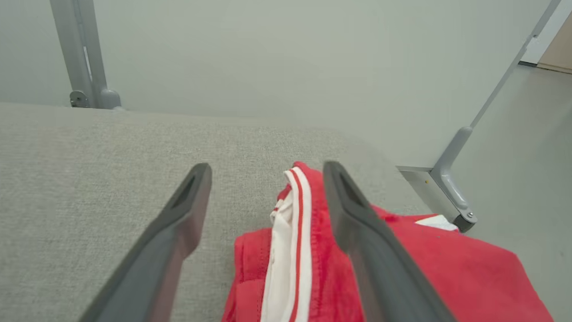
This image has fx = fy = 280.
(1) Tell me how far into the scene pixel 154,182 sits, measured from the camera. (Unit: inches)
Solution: Looking through the camera, pixel 154,182 is about 9.7 inches away.
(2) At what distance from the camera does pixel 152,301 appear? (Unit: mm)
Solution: The distance from the camera to pixel 152,301 is 60 millimeters.
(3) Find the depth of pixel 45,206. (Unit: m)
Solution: Pixel 45,206 is at a depth of 0.201 meters.
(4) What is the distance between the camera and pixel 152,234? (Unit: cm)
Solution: The distance between the lens and pixel 152,234 is 7.3 centimeters.
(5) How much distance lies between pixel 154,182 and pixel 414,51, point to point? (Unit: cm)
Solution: As the crow flies, pixel 154,182 to pixel 414,51 is 68.8 centimeters.
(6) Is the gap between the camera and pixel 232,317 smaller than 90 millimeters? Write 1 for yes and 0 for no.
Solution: 0
